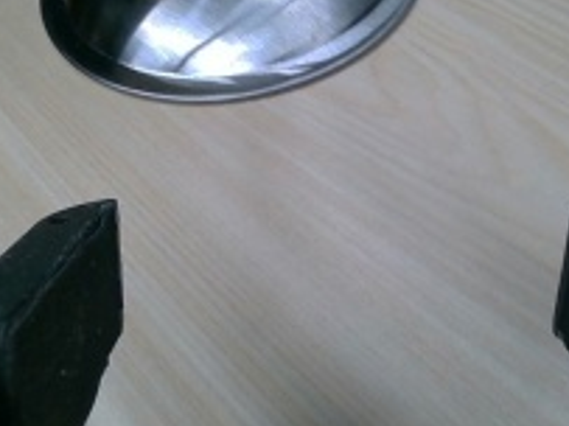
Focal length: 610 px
For the surface at <256, 7> versus the surface at <149, 234>, closer to the camera is the surface at <149, 234>.
In camera coordinates, the surface at <477, 208> has a depth of 7 inches.
The distance from the camera to the surface at <477, 12> is 8 inches.
The surface at <376, 82> sits 8 inches from the camera.
